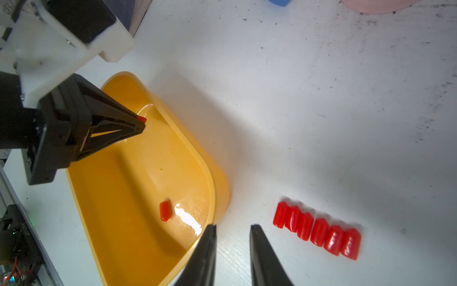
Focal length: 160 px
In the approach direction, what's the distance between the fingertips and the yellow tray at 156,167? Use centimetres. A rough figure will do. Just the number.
14
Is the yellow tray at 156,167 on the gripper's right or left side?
left
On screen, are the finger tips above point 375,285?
yes
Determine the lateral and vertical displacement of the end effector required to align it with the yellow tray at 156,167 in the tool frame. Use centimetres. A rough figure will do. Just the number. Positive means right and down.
-11, 6
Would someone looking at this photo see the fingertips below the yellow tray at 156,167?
yes
